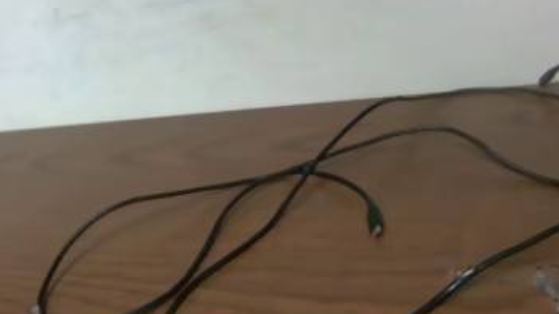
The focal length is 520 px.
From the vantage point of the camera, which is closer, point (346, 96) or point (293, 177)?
point (293, 177)

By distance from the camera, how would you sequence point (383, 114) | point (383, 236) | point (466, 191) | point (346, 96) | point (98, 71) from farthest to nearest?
point (98, 71)
point (346, 96)
point (383, 114)
point (466, 191)
point (383, 236)

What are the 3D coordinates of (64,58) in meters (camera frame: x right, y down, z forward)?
(-0.272, -0.124, 0.661)

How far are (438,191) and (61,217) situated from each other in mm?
350

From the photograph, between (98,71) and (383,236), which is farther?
(98,71)

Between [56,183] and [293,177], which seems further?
[56,183]

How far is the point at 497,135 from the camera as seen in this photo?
0.494 meters

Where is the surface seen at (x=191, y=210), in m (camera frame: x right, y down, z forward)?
(-0.079, 0.049, 0.467)

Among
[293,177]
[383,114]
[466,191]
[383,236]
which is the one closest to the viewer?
[383,236]

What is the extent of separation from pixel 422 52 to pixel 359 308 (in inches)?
13.44

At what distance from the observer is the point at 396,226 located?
39.9cm

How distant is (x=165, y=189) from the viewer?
1.675 feet

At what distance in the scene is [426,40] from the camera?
571 millimetres

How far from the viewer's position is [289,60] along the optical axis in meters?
0.609

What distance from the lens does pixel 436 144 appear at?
499 mm

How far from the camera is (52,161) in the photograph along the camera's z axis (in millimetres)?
617

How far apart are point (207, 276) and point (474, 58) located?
38.0 centimetres

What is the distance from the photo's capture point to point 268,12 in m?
0.587

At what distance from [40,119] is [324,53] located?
0.401m

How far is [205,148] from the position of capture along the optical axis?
0.575 m

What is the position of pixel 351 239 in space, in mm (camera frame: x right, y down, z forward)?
(55, 63, 394)

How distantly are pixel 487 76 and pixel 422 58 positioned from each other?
74 mm

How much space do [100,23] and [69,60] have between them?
0.070 m
